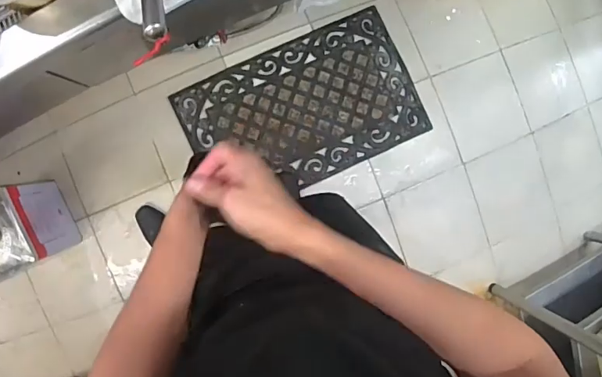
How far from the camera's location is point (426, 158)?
61.91 inches

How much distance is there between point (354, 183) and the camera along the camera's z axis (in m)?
1.539

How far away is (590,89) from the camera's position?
163.7 cm

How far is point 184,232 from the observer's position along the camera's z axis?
0.518m

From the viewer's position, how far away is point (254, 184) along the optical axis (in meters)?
0.479

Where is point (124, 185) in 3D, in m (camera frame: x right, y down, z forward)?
(-0.568, -0.010, 1.478)

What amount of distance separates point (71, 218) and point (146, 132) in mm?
375

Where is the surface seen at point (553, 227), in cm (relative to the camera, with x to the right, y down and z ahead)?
(95.7, 14.3, 162.6)

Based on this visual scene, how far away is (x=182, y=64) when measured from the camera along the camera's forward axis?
1.462 metres

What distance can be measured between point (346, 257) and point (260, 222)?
0.301 feet

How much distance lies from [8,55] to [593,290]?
5.678ft

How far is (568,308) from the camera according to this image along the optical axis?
1.432m

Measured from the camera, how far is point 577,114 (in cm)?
162.1

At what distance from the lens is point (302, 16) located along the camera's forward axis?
1.475 m

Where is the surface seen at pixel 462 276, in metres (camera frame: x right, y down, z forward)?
(0.569, 0.300, 1.592)
